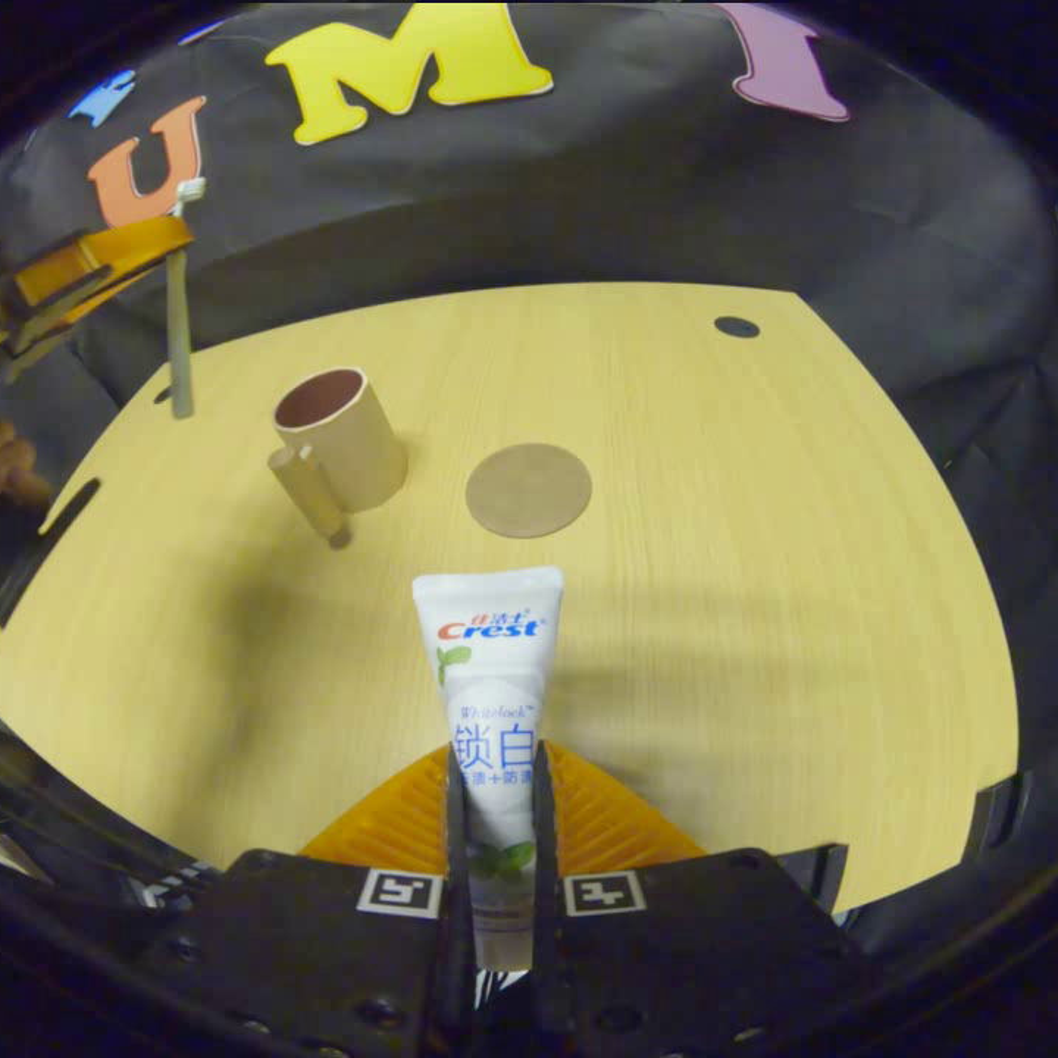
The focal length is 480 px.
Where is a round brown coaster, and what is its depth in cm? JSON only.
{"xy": [529, 482], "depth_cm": 36.0}
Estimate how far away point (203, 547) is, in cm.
40.4
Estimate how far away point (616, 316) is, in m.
0.48
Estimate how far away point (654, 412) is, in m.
0.38
